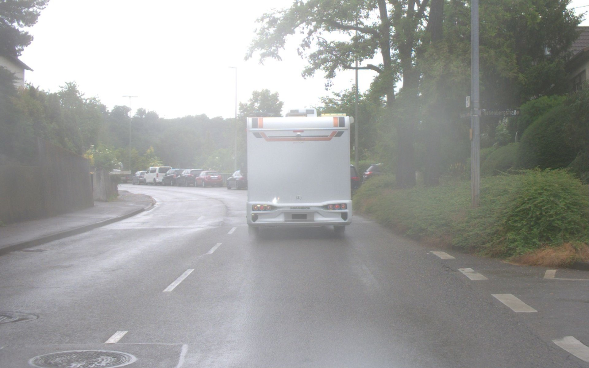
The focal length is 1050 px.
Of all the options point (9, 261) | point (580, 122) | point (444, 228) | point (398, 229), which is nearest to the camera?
point (9, 261)

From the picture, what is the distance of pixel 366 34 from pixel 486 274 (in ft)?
72.8

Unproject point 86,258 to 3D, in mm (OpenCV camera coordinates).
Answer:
(-3592, 1354, 18297)

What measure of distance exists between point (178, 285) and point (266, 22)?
18.3 m

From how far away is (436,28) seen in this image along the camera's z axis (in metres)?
32.8

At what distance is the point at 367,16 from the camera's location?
32507 mm

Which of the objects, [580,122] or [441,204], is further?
[580,122]

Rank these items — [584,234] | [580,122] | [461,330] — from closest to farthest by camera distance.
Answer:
[461,330]
[584,234]
[580,122]

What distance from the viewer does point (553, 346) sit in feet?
30.1

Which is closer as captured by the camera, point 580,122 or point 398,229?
point 398,229

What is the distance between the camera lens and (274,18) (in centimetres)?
3086

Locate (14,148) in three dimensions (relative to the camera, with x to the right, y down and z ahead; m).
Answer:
(-7.74, -0.89, 29.28)

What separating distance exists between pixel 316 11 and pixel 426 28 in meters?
3.52

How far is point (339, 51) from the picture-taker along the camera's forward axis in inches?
1505

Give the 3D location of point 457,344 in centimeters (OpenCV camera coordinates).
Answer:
(144, 143, 918)

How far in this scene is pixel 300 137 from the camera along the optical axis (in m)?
21.8

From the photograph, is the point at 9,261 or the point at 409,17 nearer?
the point at 9,261

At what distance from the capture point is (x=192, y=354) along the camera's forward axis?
8.82 meters

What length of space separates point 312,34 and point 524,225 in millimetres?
20729

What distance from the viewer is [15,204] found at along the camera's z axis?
1074 inches

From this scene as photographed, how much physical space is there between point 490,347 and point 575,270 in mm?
7400

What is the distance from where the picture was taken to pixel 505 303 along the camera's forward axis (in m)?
12.1

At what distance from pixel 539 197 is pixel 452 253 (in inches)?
78.2
